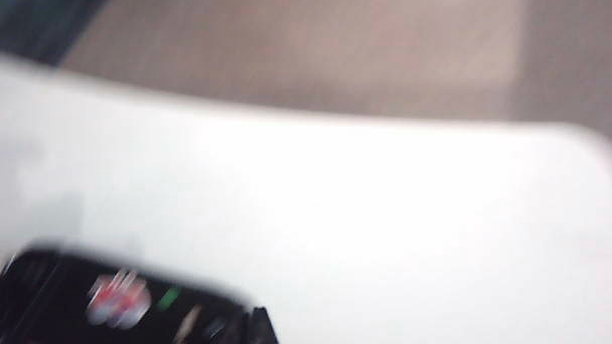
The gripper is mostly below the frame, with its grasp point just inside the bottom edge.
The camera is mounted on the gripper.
Question: To center the gripper on the remote control at 99,322, go left or right?
Answer: left

Question: how far do I still have to push forward to be even with the remote control at 99,322
Answer: 0.158 m

